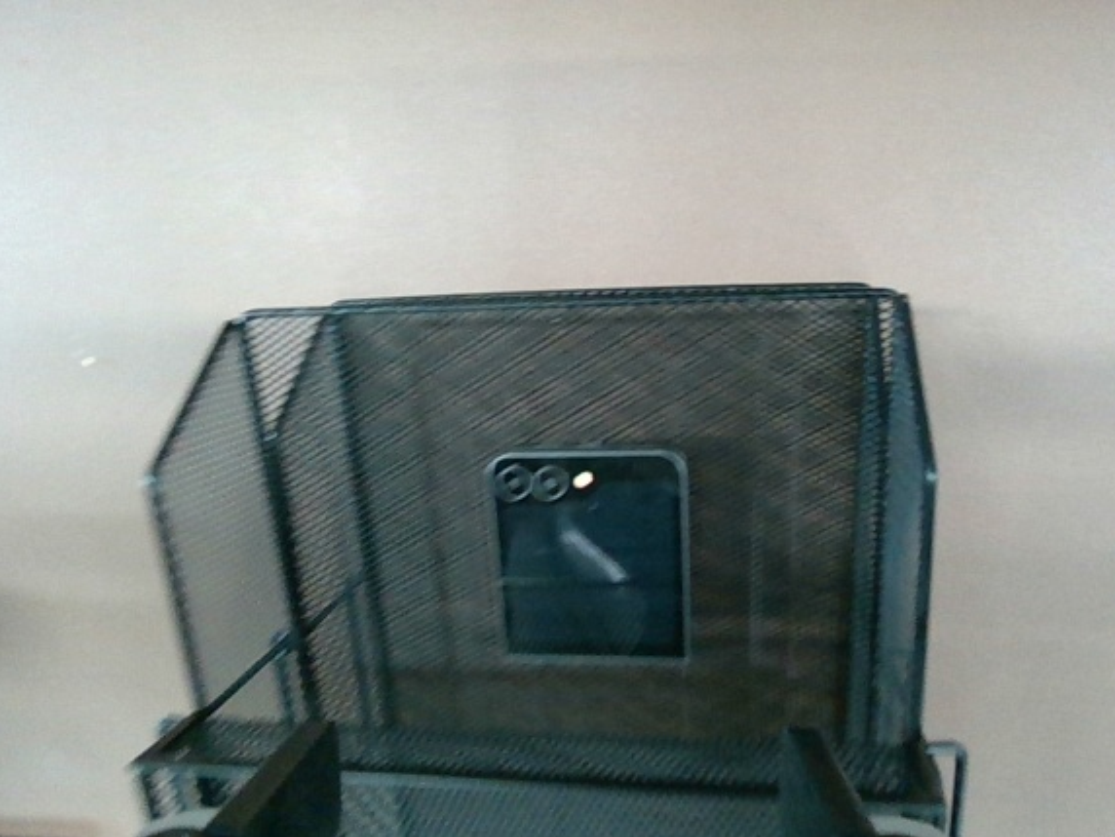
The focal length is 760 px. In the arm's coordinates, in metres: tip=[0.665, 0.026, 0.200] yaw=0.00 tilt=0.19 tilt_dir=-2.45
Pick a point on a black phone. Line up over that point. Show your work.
Black phone: pixel (593, 527)
Where the gripper would land: (628, 564)
Gap right in the picture: about -0.013 m
Gap up in the picture: about 0.014 m
Picture right, in the arm's axes = (cos(yaw), sin(yaw)) = (cos(0.00), sin(0.00)) = (1.000, 0.000)
Picture up, in the arm's axes = (-sin(yaw), cos(yaw)) = (0.000, 1.000)
Move = gap right * picture right + gap up * picture up = -0.013 * (1.000, 0.000) + 0.014 * (0.000, 1.000) = (-0.013, 0.014) m
Goal = tip + move = (0.665, 0.026) + (-0.013, 0.014) = (0.652, 0.040) m
Distance to move = sqrt((-0.013)^2 + 0.014^2) = 0.019 m
Lined up already (within 0.02 m)? 0.019 < 0.02, so yes
